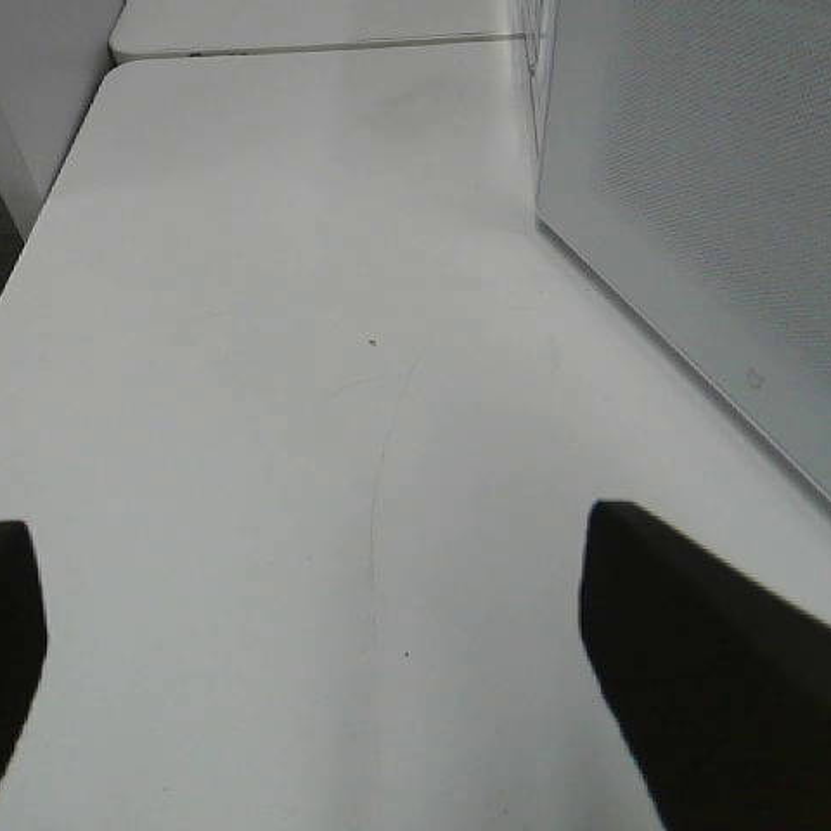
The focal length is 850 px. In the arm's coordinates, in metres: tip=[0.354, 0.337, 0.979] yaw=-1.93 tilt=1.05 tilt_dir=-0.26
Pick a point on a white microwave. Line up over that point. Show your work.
White microwave: at (705, 125)
Where the gripper would land: below the image
Offset right in the image ~ 0.151 m
Offset up in the image ~ 0.263 m
Image right, in the arm's axes = (cos(yaw), sin(yaw)) = (cos(-1.93), sin(-1.93)) = (-0.352, -0.936)
Image up, in the arm's axes = (-sin(yaw), cos(yaw)) = (0.936, -0.352)
Move = offset right * image right + offset up * image up = 0.151 * (-0.352, -0.936) + 0.263 * (0.936, -0.352) = (0.193, -0.234) m
New position = tip + move = (0.354, 0.337) + (0.193, -0.234) = (0.547, 0.103) m
Length of the move = sqrt(0.193**2 + (-0.234)**2) = 0.303 m
Lined up before the move (within 0.02 m)? 0.303 >= 0.02, so no
